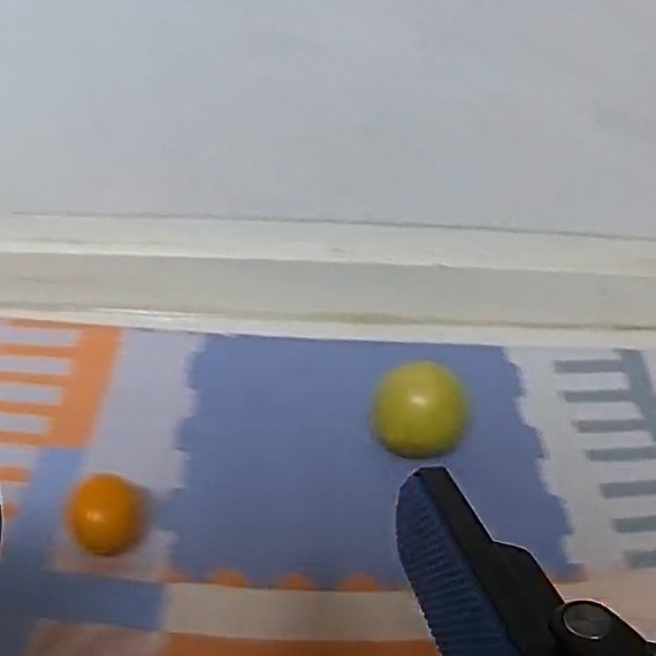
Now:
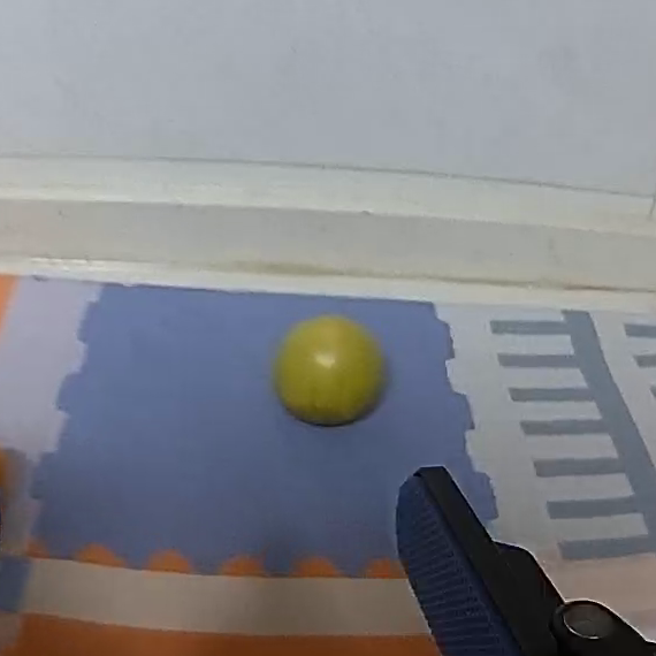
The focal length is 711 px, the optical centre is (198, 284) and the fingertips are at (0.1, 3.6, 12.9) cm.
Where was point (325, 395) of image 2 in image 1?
[420, 431]
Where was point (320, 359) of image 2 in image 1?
[415, 400]
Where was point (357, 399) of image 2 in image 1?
[447, 434]
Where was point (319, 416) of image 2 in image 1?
[413, 449]
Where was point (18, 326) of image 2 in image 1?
[130, 374]
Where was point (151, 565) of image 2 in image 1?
[277, 585]
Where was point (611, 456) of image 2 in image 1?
out of view
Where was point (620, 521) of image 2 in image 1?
out of view
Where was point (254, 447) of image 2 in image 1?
[356, 478]
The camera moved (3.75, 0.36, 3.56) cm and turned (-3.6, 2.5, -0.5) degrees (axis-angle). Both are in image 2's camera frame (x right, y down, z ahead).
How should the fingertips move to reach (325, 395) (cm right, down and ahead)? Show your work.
Same point in image 1: (420, 431)
Lens distortion: too large to triangulate
Depth by eye ≈ 29.7 cm
Right of the camera ≈ 5.4 cm
Down from the camera ≈ 4.8 cm
Offset = (right, down, depth) − fingertips = (5.4, 4.8, 29.7) − (0.1, 3.6, 12.9) = (5.3, 1.2, 16.8) cm
Would closing now pinch that exact spot? no
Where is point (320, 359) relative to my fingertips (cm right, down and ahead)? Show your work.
Same point in image 1: (415, 400)
Lens distortion: too large to triangulate
Depth by eye ≈ 29.8 cm
Right of the camera = (x − centre x) × depth / focal length = (320 − 198) × 29.8 / 711 = 5.1 cm
Down from the camera = (y − centre y) × depth / focal length = (359 − 284) × 29.8 / 711 = 3.1 cm
Offset = (right, down, depth) − fingertips = (5.1, 3.1, 29.8) − (0.1, 3.6, 12.9) = (5.0, -0.5, 16.9) cm
Would closing now pinch that exact spot? no
